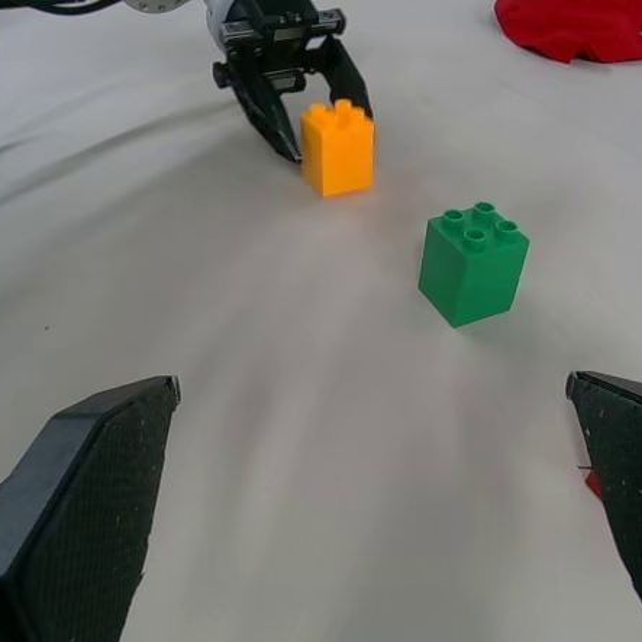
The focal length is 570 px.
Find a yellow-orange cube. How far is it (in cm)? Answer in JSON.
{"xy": [339, 131], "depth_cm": 29.8}
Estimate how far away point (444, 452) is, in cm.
20.4
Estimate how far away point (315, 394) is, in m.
0.221
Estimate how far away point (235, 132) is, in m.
0.379
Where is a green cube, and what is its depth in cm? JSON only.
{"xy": [476, 249], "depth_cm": 22.5}
